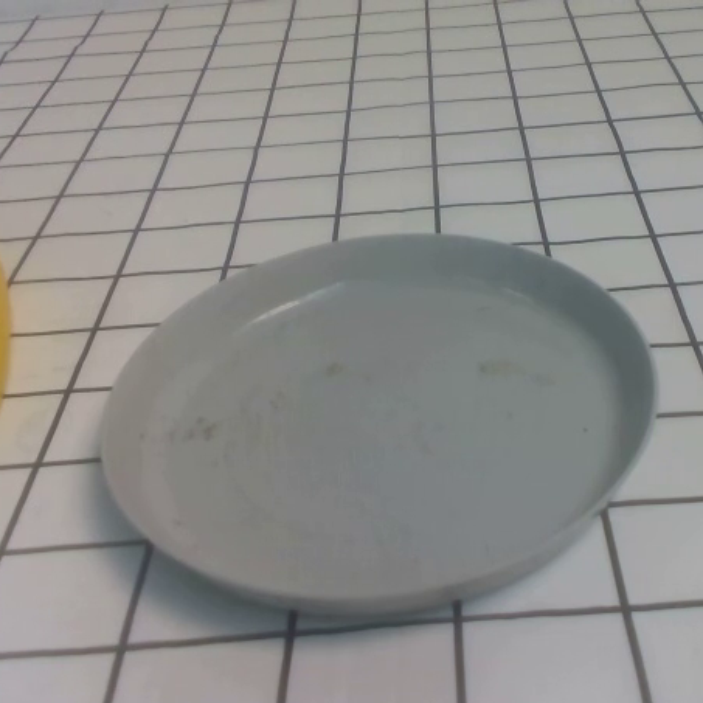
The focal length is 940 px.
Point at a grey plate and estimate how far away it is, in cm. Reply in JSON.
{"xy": [380, 418], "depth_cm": 33.6}
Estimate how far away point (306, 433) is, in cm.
33.2
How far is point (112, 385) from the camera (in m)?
0.361
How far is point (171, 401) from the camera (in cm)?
34.7
